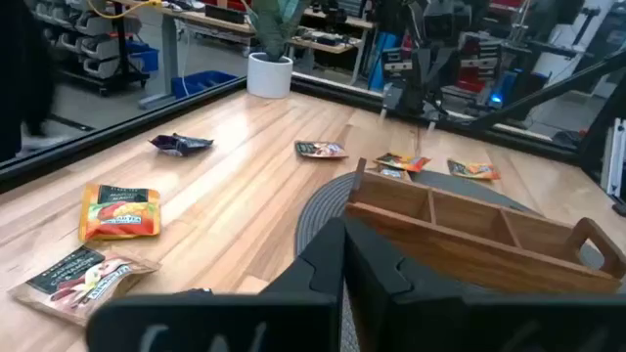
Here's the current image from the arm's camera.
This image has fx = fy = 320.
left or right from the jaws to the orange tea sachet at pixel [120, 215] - left
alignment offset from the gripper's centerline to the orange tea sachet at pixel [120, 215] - 19 centimeters to the left / 8 centimeters down
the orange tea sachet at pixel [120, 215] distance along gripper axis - 16 centimeters
